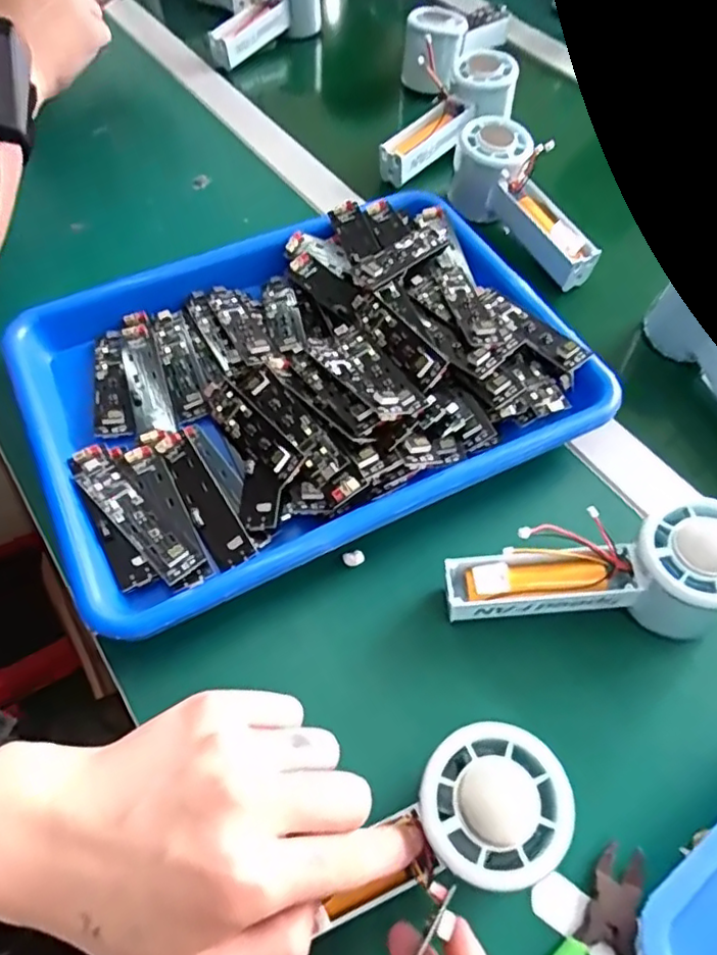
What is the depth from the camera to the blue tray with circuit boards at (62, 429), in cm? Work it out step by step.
Edge pixels: (80, 612), (608, 367)
Physical span across the line of sight ≈ 37.1 cm
Span in pixels = sqrt((608 - 80)^2 + (612 - 367)^2) = 582 px
Focal length ≈ 640 px
Distance from the camera = focal length * physical span / span in pixels = 640 * 37.1 / 582 = 40.8 cm
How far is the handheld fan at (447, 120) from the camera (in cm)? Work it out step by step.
Edge pixels: (378, 157), (519, 67)
Physical span across the line of sight ≈ 14.8 cm
Span in pixels = sqrt((519 - 378)^2 + (157 - 67)^2) = 167 px
Distance from the camera = focal length * physical span / span in pixels = 640 * 14.8 / 167 = 56.7 cm
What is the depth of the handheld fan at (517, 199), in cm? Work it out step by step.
Edge pixels: (457, 143), (601, 252)
Physical span across the line of sight ≈ 14.3 cm
Span in pixels = sqrt((601 - 457)^2 + (252 - 143)^2) = 181 px
Distance from the camera = focal length * physical span / span in pixels = 640 * 14.3 / 181 = 50.6 cm
